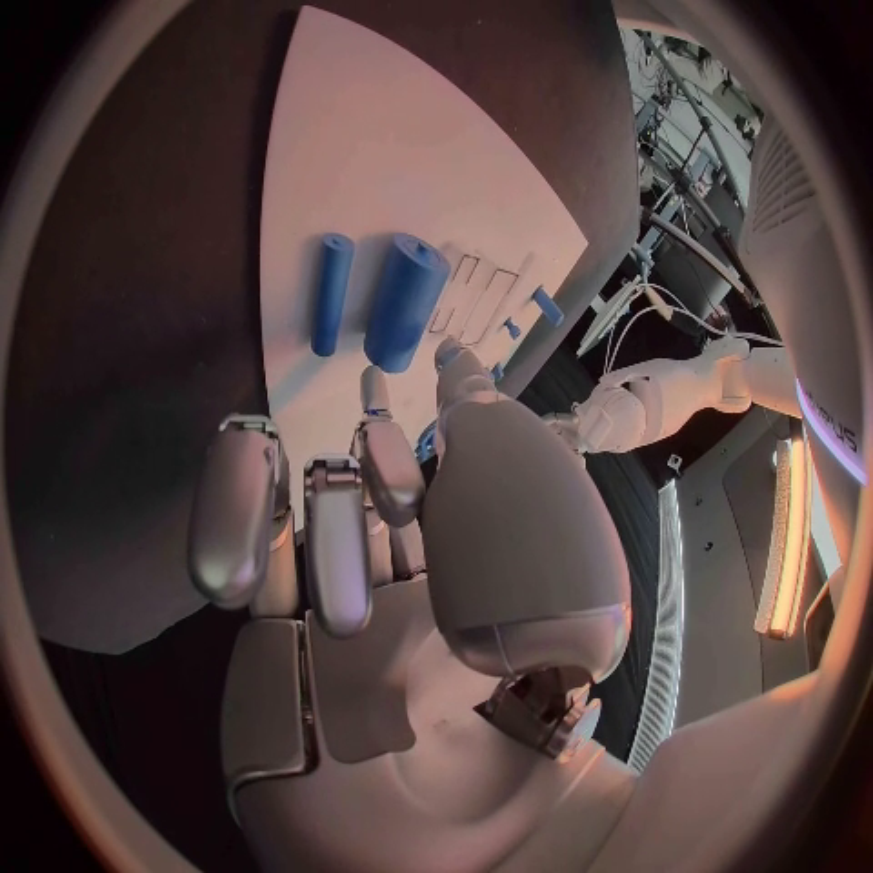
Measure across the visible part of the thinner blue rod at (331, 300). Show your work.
True size: about 4.9 cm
Endpoints: (325, 356), (339, 235)
Size in the image = sqrt((339 - 325)^2 + (356 - 235)^2) = 122 px
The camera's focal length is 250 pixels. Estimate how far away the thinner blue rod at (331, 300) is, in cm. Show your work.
Depth = focal length * true size / size in the image = 250 * 4.9 / 122 = 10.0 cm
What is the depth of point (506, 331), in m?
0.298
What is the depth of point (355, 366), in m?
0.166
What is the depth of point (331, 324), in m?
0.108
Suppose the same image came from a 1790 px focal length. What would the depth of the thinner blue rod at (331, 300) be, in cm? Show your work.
Depth = focal length * true size / size in the image = 1790 * 4.9 / 122 = 71.9 cm
